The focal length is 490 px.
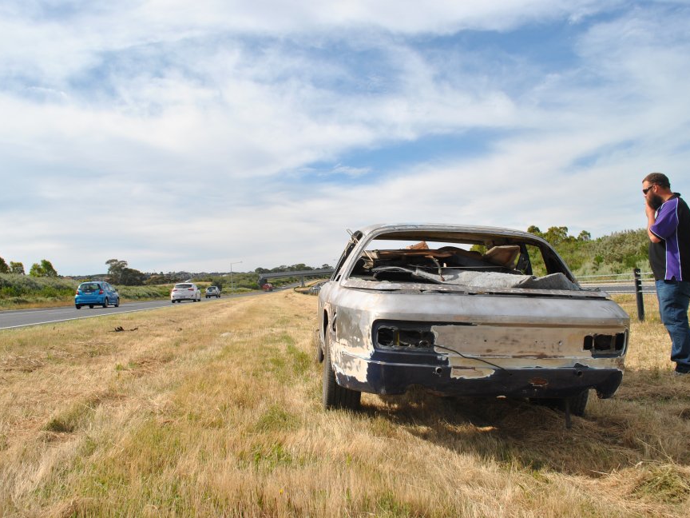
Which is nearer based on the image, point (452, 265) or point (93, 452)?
point (93, 452)

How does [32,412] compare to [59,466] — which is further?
[32,412]

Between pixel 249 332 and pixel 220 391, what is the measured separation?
5487mm

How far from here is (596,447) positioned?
9.82 ft

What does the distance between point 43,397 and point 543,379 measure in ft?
13.1

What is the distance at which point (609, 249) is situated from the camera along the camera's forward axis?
2946cm

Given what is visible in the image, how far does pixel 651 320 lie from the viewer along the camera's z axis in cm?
876

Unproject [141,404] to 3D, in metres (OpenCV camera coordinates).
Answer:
(-1.64, 1.17, 3.89)

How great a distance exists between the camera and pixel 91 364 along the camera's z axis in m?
6.07

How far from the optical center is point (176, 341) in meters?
8.06

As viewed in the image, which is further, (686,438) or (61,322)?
(61,322)

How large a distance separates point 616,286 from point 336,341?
2004 cm

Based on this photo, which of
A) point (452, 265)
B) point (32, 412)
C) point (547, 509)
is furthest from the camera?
point (452, 265)

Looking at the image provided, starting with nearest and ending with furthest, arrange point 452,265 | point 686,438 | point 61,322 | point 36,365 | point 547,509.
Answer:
point 547,509 < point 686,438 < point 452,265 < point 36,365 < point 61,322

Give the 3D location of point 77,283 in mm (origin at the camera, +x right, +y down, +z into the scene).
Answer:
(-27839, 2543, 49901)

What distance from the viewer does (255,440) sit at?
2955 millimetres

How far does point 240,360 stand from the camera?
591 centimetres

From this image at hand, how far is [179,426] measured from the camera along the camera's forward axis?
10.6 feet

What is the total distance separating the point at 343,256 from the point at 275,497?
3.30 metres

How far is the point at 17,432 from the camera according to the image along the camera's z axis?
126 inches

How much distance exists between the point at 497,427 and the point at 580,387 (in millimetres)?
856

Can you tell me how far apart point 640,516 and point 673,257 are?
371 centimetres

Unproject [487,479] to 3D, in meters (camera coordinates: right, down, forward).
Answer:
(0.73, 1.12, 2.51)
